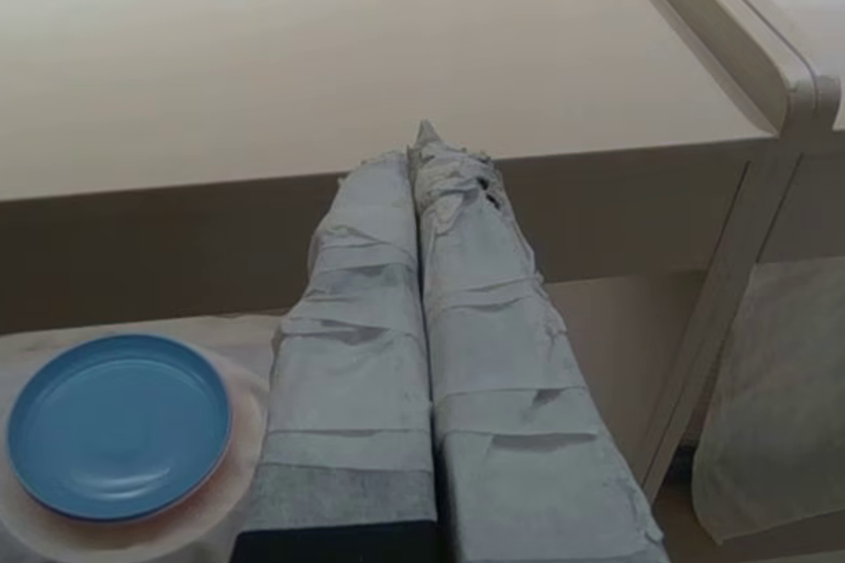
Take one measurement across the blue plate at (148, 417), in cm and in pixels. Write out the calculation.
Actual size ≈ 18.6 cm
Endpoints: (13, 463), (226, 392)
Apparent size = √((226 - 13)² + (463 - 392)²) = 225 px
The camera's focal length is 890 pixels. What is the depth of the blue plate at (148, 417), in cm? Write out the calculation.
Distance from the camera = focal length × actual size / apparent size = 890 × 18.6 / 225 = 73.6 cm
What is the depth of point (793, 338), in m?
0.711
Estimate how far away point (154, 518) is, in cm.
71.3
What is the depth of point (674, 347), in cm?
55.8
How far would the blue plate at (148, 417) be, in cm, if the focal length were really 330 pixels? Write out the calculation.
Distance from the camera = focal length × actual size / apparent size = 330 × 18.6 / 225 = 27.3 cm
